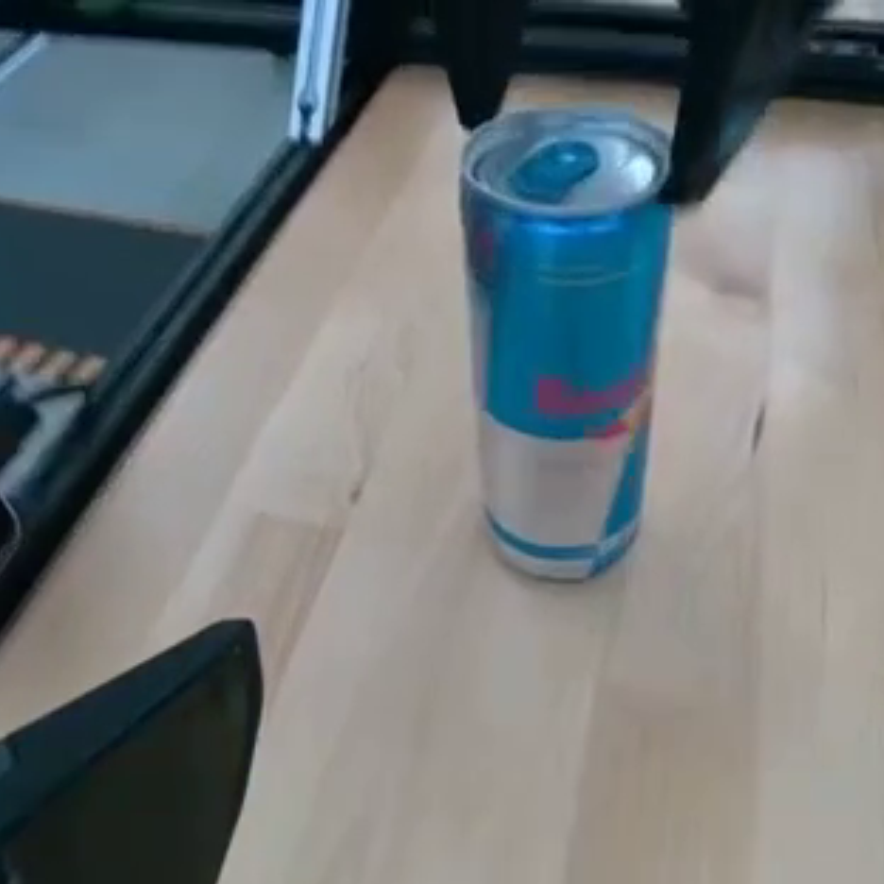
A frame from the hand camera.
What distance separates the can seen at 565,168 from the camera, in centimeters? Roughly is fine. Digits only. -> 22
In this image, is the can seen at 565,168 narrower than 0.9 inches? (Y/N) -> N
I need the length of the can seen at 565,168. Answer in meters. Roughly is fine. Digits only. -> 0.14
